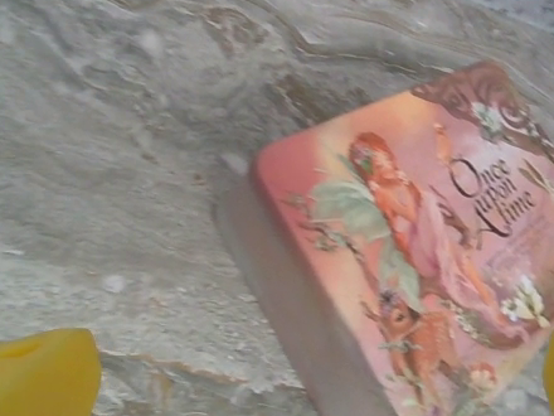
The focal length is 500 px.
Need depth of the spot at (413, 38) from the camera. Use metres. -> 0.478 m
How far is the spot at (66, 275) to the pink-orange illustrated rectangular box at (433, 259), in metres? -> 0.205 m
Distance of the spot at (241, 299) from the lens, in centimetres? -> 31.6 cm
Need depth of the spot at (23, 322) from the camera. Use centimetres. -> 26.3 cm
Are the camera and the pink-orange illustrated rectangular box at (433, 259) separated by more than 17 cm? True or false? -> true
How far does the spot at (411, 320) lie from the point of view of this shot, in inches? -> 10.3 in
